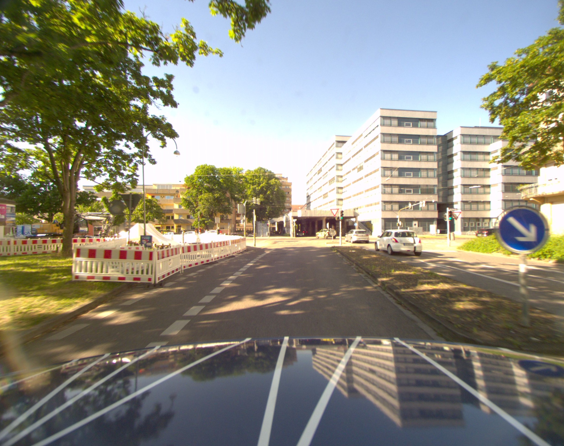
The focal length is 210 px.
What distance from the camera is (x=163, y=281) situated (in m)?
6.70

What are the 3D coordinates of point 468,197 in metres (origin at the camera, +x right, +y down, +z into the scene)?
(42.14, -5.79, 47.60)

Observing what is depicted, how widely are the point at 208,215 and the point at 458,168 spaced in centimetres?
6167

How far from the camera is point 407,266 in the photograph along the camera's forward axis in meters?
9.16

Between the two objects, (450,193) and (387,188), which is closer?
(387,188)

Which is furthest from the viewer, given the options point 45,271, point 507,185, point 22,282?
point 507,185

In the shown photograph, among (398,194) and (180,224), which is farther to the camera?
(180,224)

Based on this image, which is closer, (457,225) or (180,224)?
(457,225)

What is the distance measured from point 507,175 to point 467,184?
7.66 meters

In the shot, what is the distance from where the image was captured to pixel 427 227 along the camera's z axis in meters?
47.9

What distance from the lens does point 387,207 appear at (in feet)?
154

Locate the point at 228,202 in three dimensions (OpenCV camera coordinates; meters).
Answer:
(-13.04, -4.97, 52.68)

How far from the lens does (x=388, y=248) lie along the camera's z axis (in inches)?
486

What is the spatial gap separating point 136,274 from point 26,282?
282 centimetres

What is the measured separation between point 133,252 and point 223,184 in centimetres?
4411

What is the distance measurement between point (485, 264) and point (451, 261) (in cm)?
128

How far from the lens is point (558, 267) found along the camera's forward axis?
9007 millimetres

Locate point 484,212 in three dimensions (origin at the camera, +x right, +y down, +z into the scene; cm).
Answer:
(4630, -230, 4787)

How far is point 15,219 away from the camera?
18249mm

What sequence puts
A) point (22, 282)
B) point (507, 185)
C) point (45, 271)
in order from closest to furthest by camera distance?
1. point (22, 282)
2. point (45, 271)
3. point (507, 185)

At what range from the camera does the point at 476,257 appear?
12.2m

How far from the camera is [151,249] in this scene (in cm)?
1365

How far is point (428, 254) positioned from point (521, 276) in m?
6.36
